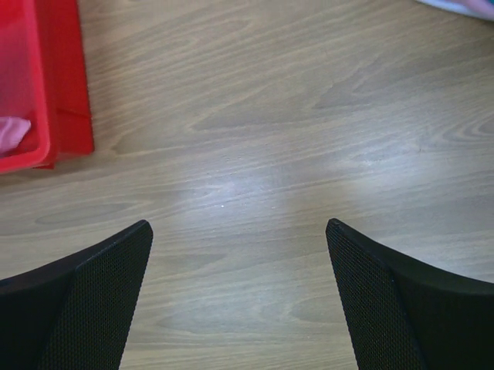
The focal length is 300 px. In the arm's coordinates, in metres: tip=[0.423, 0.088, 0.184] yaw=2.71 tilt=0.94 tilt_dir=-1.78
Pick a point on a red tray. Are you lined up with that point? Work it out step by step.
Red tray: at (43, 82)
Where the gripper would land if it went straight down: (289, 210)
Error right in the picture ≈ -0.227 m
Error up in the picture ≈ 0.127 m
Picture right, in the arm's axes = (cos(yaw), sin(yaw)) = (cos(2.71), sin(2.71)) = (-0.908, 0.418)
Picture up, in the arm's axes = (-sin(yaw), cos(yaw)) = (-0.418, -0.908)
Move = error right · picture right + error up · picture up = -0.227 · (-0.908, 0.418) + 0.127 · (-0.418, -0.908) = (0.153, -0.210) m
Goal = tip + move = (0.423, 0.088) + (0.153, -0.210) = (0.576, -0.122) m
Distance to move = √(0.153² + (-0.210)²) = 0.260 m
Lined up (within 0.02 m)? 0.260 ≥ 0.02, so no
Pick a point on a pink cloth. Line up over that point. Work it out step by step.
Pink cloth: at (14, 127)
Where the gripper would land if it went straight down: (289, 210)
Error right in the picture ≈ -0.360 m
Error up in the picture ≈ 0.108 m
Picture right, in the arm's axes = (cos(yaw), sin(yaw)) = (cos(2.71), sin(2.71)) = (-0.908, 0.418)
Picture up, in the arm's axes = (-sin(yaw), cos(yaw)) = (-0.418, -0.908)
Move = error right · picture right + error up · picture up = -0.360 · (-0.908, 0.418) + 0.108 · (-0.418, -0.908) = (0.282, -0.249) m
Goal = tip + move = (0.423, 0.088) + (0.282, -0.249) = (0.705, -0.161) m
Distance to move = √(0.282² + (-0.249)²) = 0.376 m
Lined up before moving (within 0.02 m)? 0.376 ≥ 0.02, so no
